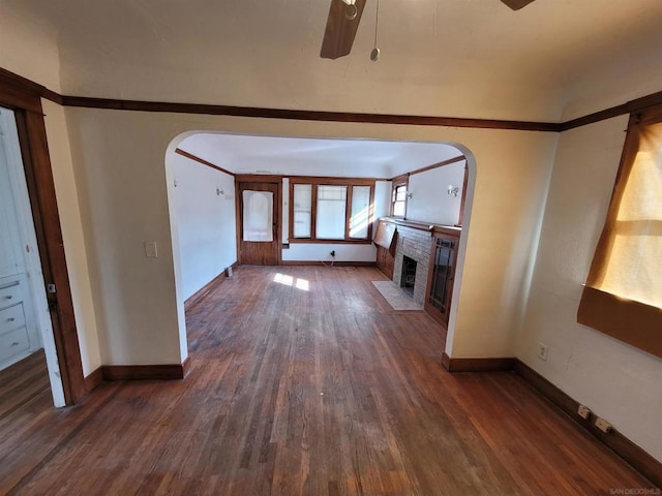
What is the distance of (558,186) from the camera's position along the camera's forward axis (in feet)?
6.74

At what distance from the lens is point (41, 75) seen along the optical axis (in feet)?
5.24

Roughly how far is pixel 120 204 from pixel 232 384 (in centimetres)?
163

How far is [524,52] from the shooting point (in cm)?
161

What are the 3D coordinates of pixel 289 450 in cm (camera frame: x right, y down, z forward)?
(-25, 123, 161)

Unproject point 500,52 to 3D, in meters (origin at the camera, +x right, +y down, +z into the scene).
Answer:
(1.04, -1.20, 1.62)

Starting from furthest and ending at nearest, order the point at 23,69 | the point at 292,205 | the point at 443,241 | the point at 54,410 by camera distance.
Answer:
1. the point at 292,205
2. the point at 443,241
3. the point at 54,410
4. the point at 23,69

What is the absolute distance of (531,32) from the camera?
56.9 inches

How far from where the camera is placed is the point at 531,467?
154 cm

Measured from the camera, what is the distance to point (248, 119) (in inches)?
74.3

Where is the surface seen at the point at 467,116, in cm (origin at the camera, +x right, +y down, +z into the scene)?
(102, -99, 198)

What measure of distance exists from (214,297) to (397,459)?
3393 mm

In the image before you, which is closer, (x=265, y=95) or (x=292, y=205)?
(x=265, y=95)

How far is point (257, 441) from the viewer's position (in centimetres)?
166

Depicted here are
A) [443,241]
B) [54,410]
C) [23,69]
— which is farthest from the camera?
[443,241]

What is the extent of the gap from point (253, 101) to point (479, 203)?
1.89m

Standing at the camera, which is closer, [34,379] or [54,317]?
[54,317]

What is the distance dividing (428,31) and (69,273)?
2758 mm

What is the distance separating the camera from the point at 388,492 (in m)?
1.38

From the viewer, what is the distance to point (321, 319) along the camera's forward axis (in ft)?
11.1

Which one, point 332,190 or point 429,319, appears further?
point 332,190

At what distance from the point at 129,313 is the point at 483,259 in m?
2.90

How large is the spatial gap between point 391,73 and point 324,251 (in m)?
4.70
